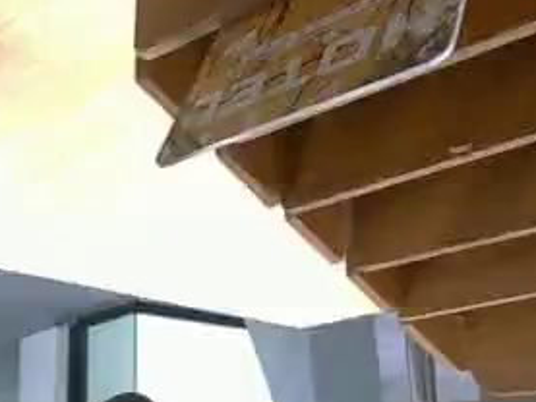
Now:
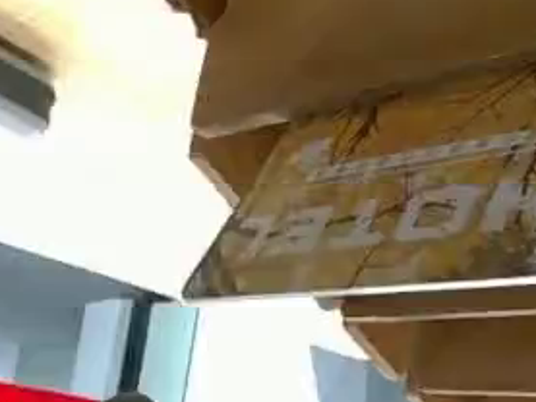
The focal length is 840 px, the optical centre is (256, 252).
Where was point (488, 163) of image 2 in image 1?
[379, 10]
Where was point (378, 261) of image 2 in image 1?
[309, 91]
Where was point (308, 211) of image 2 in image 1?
[247, 79]
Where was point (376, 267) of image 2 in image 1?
[308, 94]
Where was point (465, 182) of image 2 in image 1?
[365, 26]
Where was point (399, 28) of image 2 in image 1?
out of view
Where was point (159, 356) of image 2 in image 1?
[103, 382]
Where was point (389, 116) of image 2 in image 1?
[299, 2]
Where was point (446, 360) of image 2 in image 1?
[373, 239]
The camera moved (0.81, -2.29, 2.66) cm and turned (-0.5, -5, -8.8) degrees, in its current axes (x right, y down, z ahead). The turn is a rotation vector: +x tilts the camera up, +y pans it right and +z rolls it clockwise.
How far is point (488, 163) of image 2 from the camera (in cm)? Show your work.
Match in image 1: (379, 10)
Lens distortion: small
Without the rotation = (379, 10) rotated by (0.5, 5, 8.8) degrees = (492, 25)
Parallax in y = 25 - 163 = -138 px
Pixels from centre = 25 - 252 = -227 px
Depth = (focal length × move down - pixels from centre × move ahead) / parallax = (840 × (-2.29) - (-227) × 2.66) / (-138) = (-1923.6 - (-603.82)) / (-138) = -1319.78 / (-138) = 9.6 cm
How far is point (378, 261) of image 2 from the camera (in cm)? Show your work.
Match in image 1: (309, 91)
Lens distortion: small
Without the rotation = (309, 91) rotated by (0.5, 5, 8.8) degrees = (408, 97)
Parallax in y = 97 - 261 = -164 px
Pixels from centre = 97 - 252 = -155 px
Depth = (focal length × move down - pixels from centre × move ahead) / parallax = (840 × (-2.29) - (-155) × 2.66) / (-164) = (-1923.6 - (-412.3)) / (-164) = -1511.3 / (-164) = 9.2 cm
